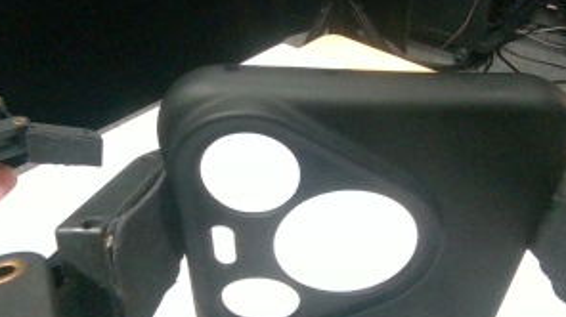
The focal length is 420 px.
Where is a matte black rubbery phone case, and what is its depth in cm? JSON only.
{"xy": [452, 142], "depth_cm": 7.2}
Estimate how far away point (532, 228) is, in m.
0.08
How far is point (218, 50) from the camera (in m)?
1.37
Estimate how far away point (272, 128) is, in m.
0.07
